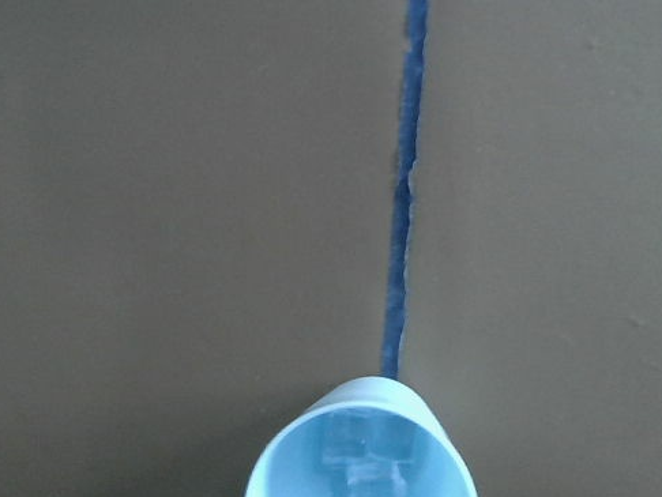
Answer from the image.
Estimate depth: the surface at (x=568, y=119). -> ~0.278 metres
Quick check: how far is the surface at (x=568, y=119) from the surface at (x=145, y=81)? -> ~0.198 metres
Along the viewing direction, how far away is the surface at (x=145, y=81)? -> ~0.300 metres
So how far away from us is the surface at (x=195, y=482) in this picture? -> ~0.303 metres
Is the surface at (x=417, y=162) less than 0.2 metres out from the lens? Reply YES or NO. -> NO
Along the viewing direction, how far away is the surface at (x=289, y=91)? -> ~0.292 metres
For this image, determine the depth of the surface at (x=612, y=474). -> ~0.282 metres
